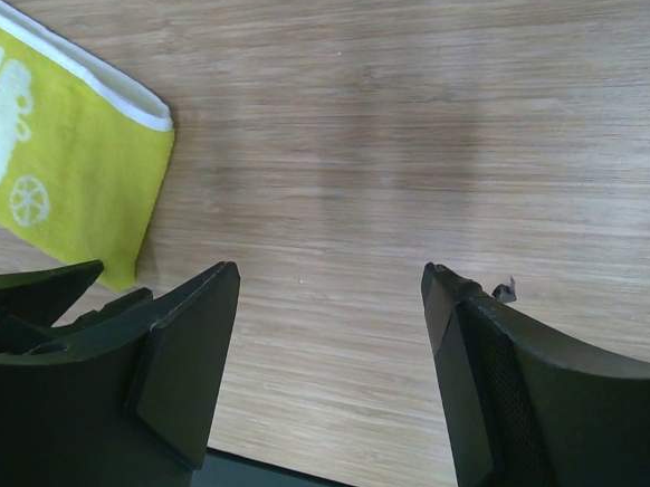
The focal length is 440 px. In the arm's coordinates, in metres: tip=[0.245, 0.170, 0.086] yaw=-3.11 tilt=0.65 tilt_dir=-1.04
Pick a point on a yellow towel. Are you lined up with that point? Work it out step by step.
Yellow towel: at (75, 137)
Where the gripper would land, going straight down: (383, 214)
Error right in the picture ≈ -0.173 m
Error up in the picture ≈ 0.032 m
Picture right, in the arm's axes = (cos(yaw), sin(yaw)) = (cos(-3.11), sin(-3.11)) = (-1.000, -0.032)
Picture up, in the arm's axes = (-sin(yaw), cos(yaw)) = (0.032, -1.000)
Move = error right * picture right + error up * picture up = -0.173 * (-1.000, -0.032) + 0.032 * (0.032, -1.000) = (0.174, -0.026) m
Target = tip + move = (0.245, 0.170) + (0.174, -0.026) = (0.419, 0.144) m
Distance to move = sqrt(0.174^2 + (-0.026)^2) = 0.176 m
Lined up (within 0.02 m)? 0.176 >= 0.02, so no
